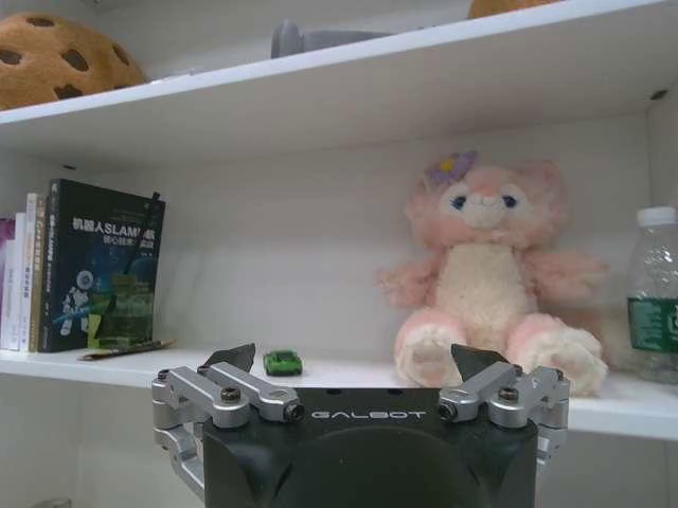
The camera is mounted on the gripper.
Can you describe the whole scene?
A robot gripper faces a white shelving unit. The middle shelf has a row of books on the left, a small toy car near the center, and a soft toy sitting beside a plastic bottle on the right. Parts of other objects, including a round spotted one, can be seen on the shelf above.
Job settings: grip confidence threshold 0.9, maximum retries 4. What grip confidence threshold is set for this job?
The grip confidence threshold is set to 0.9.
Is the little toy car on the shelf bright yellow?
No, it's green.
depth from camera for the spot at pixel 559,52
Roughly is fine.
40 cm
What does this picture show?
It shows white shelves holding books, a plush toy, a bottle and a few small items, with a robot gripper in the foreground.
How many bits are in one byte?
Eight bits
